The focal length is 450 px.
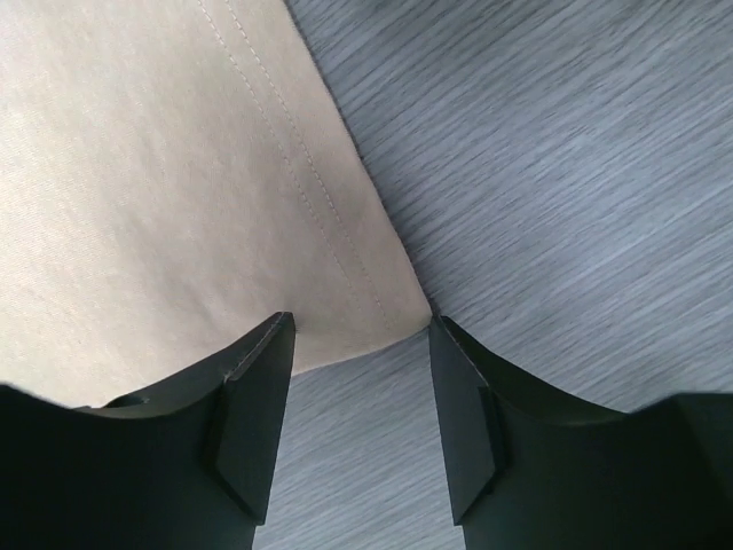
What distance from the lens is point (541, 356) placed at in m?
0.153

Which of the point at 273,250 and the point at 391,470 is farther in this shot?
the point at 391,470

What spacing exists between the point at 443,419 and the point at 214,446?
6.5 cm

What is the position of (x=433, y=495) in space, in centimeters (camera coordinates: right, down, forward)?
(2.5, 8.6, 17.3)

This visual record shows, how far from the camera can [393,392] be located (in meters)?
0.162

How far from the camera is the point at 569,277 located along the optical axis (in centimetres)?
14.5

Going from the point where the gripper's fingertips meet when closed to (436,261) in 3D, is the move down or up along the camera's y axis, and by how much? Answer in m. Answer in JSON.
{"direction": "up", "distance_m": 0.022}

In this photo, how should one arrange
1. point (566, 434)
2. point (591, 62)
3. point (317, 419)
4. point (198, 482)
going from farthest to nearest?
point (317, 419)
point (591, 62)
point (198, 482)
point (566, 434)

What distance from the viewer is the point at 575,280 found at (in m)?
0.145

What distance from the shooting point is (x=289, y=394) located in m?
0.165

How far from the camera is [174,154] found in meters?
0.144

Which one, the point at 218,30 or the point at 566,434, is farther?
the point at 218,30

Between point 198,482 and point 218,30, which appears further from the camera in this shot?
point 218,30

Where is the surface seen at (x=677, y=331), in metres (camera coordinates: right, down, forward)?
(0.102, 0.019, 0.147)

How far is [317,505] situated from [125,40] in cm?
17.8

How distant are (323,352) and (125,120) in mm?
100

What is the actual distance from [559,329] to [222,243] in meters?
0.117

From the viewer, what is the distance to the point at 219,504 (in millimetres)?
77

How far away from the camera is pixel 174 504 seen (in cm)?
6.3

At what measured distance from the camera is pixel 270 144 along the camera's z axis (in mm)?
140

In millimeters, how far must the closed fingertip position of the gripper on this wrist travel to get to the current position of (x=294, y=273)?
29

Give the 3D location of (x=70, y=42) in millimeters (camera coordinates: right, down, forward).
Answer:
(-92, -71, 137)

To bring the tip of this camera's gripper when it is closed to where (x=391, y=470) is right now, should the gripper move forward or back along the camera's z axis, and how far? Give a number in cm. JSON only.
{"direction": "forward", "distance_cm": 2.2}

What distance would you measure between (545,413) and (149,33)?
0.486 feet

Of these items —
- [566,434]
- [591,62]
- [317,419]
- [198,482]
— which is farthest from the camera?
[317,419]

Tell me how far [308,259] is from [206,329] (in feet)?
0.152

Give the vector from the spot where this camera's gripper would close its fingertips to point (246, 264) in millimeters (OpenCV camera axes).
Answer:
(-38, -21, 3)
